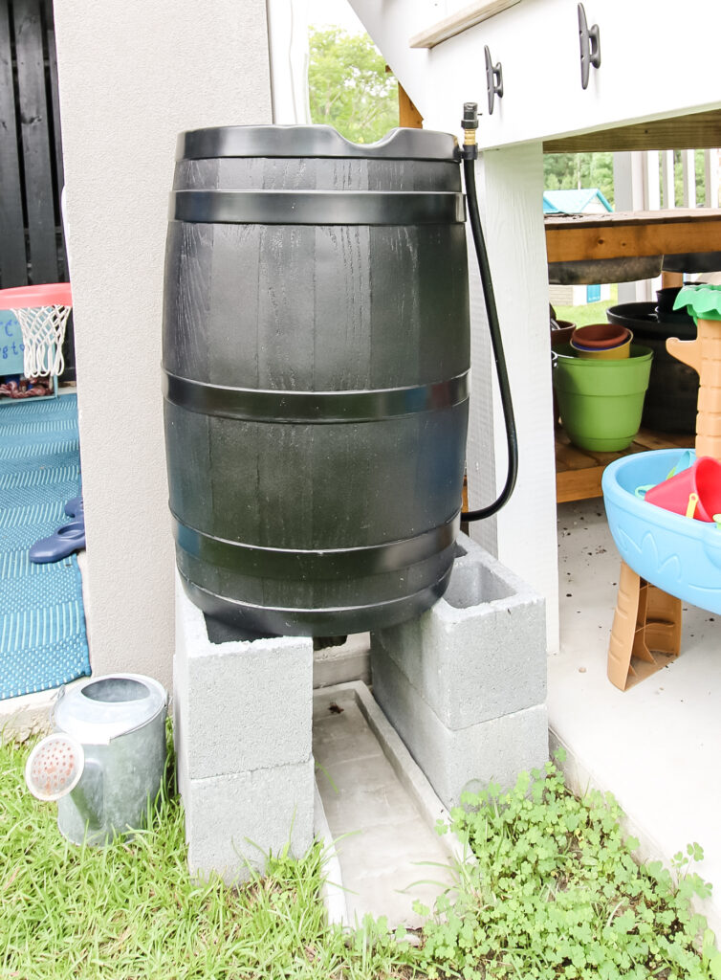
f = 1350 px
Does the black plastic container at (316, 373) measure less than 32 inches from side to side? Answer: Yes
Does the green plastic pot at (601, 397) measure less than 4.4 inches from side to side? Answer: No
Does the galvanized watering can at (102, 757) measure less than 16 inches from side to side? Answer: Yes
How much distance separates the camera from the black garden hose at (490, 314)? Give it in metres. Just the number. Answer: 2.541
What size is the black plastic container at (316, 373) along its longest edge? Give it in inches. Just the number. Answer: 34.1
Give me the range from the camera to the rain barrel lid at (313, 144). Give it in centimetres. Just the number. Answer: 219.9
